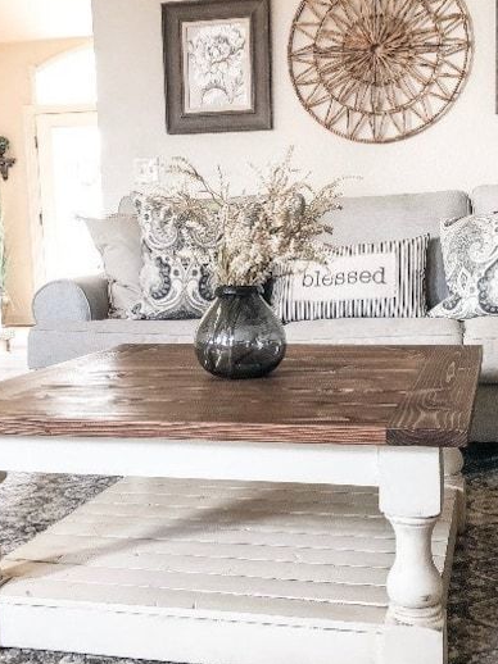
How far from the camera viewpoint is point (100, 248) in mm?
3844

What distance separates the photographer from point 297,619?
5.09 feet

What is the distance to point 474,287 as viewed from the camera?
11.0 ft

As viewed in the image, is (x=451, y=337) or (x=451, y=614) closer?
(x=451, y=614)

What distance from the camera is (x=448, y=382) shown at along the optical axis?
1901 millimetres

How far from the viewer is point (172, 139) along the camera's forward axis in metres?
4.50

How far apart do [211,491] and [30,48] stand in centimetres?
725

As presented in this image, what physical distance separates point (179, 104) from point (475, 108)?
1.42m

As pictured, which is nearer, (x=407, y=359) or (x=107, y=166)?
(x=407, y=359)

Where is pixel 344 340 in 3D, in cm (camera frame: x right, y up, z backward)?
(34, -3, -322)

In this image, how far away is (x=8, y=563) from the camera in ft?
5.95

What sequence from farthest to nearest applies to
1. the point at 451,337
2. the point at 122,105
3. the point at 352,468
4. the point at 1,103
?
the point at 1,103
the point at 122,105
the point at 451,337
the point at 352,468

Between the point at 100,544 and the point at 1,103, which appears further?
the point at 1,103

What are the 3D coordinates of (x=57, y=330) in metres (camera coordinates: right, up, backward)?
(-0.76, 0.01, -3.53)

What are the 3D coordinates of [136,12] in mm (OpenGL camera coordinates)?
(-560, 1596, -4460)

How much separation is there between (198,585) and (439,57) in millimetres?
3180

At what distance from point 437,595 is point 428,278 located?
2281mm

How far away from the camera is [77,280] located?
3643 mm

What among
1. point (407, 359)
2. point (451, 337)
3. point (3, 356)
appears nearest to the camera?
point (407, 359)

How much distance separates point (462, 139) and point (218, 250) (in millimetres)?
2548

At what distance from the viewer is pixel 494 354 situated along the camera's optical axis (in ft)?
9.71

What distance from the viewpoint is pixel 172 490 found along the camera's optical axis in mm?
2305

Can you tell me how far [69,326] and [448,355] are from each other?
1.72m
